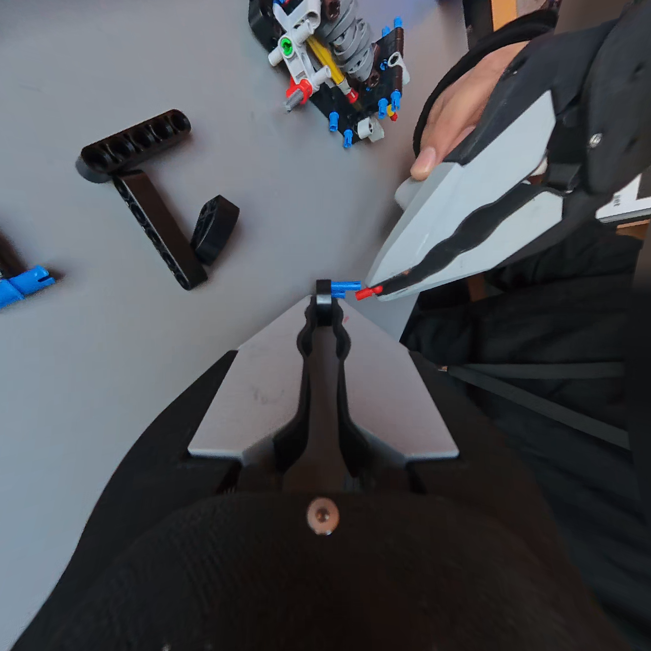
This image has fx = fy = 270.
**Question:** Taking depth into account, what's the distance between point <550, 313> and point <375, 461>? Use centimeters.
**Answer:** It's about 37.0 centimeters.

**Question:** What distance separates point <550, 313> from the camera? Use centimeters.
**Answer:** Around 32.9 centimeters.

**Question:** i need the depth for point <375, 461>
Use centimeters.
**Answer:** 6.8 centimeters, roughly.

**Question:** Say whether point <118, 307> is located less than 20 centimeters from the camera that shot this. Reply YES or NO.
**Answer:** YES

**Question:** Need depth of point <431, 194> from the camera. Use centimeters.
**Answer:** Around 12.0 centimeters.

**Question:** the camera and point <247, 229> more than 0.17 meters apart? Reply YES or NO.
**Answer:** NO

